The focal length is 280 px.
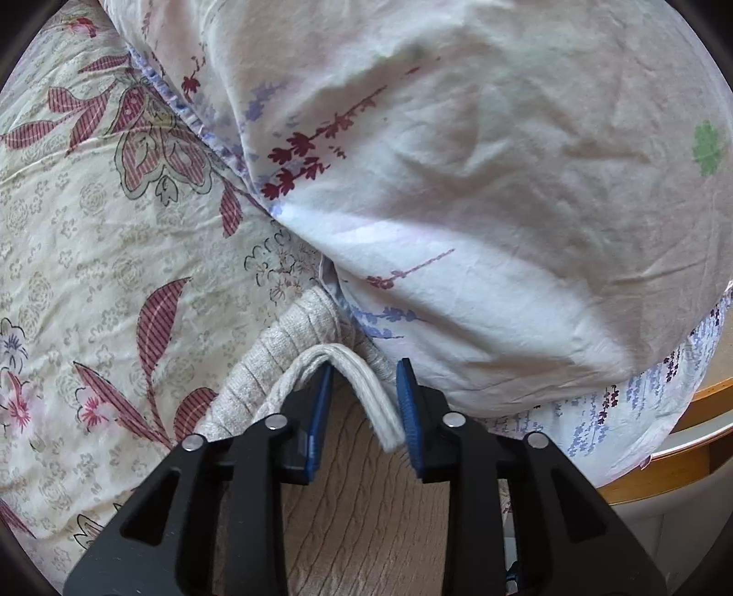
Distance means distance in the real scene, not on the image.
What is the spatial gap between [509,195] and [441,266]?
34 mm

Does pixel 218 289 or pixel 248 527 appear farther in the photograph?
pixel 218 289

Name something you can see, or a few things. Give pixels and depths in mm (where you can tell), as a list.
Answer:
- knit [367,390]: 110 mm
- flowered bedspread [92,239]
- pale pillow [481,161]: 66 mm

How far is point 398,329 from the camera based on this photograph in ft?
0.450

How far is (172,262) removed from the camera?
93mm

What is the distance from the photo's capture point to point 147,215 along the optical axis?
0.277 ft

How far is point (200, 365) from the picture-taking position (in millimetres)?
97

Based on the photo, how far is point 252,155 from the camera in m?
0.087

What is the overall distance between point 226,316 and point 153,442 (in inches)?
2.47

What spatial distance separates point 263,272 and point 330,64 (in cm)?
9.5

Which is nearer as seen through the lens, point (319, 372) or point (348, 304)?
point (319, 372)

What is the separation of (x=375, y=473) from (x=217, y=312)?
5.65 inches

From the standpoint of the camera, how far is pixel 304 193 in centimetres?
9.7

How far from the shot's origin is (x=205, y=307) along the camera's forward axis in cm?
10.2

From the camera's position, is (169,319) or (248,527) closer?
(248,527)

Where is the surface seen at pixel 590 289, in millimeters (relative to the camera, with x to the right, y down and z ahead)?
(90, -4, 86)

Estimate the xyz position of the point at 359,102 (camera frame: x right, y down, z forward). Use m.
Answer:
(-0.001, -0.055, 0.064)

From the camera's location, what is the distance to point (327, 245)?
0.103 metres
